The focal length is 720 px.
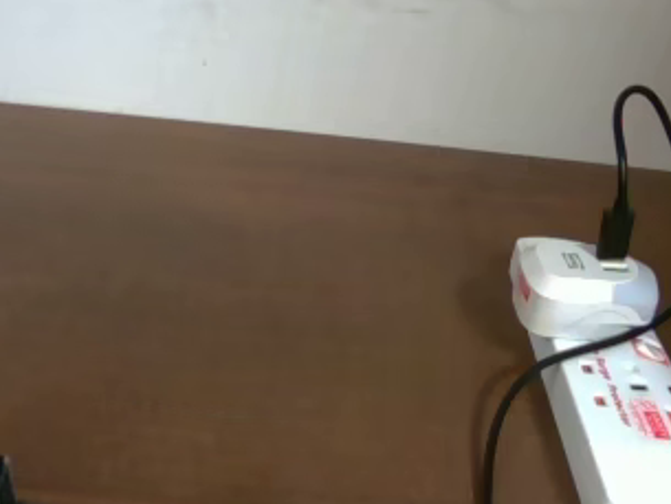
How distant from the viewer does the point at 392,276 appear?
0.442 metres

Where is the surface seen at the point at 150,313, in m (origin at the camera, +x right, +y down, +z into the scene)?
(-0.098, 0.033, 0.387)

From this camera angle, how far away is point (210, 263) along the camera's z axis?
434 mm

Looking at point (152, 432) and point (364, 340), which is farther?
point (364, 340)

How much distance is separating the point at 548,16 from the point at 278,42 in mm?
219

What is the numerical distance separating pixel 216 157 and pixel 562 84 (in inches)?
11.54

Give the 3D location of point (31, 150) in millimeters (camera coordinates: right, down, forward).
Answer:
(-225, -76, 536)

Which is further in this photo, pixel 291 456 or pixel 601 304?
pixel 601 304

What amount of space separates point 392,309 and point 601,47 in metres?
0.319

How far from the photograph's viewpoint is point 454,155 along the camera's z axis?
61.0cm

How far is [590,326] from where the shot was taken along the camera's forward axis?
353mm

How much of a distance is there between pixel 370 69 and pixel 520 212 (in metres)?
0.172

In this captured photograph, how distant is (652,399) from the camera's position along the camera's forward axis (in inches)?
12.86

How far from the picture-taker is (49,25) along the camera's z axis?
1.873 feet

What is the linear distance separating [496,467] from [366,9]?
0.380 m

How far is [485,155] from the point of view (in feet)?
2.026

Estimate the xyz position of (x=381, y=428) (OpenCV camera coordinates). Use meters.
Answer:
(0.022, 0.081, 0.332)

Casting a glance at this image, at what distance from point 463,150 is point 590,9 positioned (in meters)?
0.154

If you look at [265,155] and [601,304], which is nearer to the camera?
[601,304]

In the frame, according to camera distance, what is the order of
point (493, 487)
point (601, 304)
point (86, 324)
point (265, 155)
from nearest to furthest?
point (493, 487) → point (601, 304) → point (86, 324) → point (265, 155)

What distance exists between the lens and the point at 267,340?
378 mm

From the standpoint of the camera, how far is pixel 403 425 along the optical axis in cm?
33.5

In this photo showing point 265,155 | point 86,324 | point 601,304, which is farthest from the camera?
point 265,155
